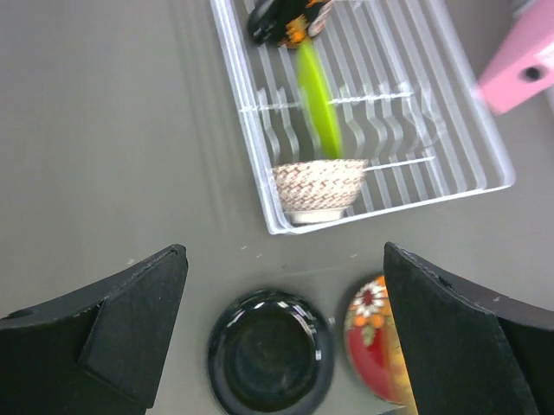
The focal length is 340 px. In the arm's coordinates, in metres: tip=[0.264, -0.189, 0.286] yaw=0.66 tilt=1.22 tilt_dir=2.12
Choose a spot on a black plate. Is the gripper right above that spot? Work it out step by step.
Black plate: at (270, 353)
Where the gripper would land: (219, 296)
Error right in the image ≈ 0.061 m
Error up in the image ≈ -0.063 m
Image right, in the arm's axes = (cos(yaw), sin(yaw)) = (cos(0.66), sin(0.66)) = (0.790, 0.613)
Image up, in the arm's axes = (-sin(yaw), cos(yaw)) = (-0.613, 0.790)
Move = error right × image right + error up × image up = 0.061 × (0.790, 0.613) + (-0.063) × (-0.613, 0.790) = (0.087, -0.012) m
Goal = tip + move = (0.264, -0.189) + (0.087, -0.012) = (0.351, -0.201) m
Distance to move = √(0.087² + (-0.012)²) = 0.088 m
Lined up (within 0.02 m)? 0.088 ≥ 0.02, so no
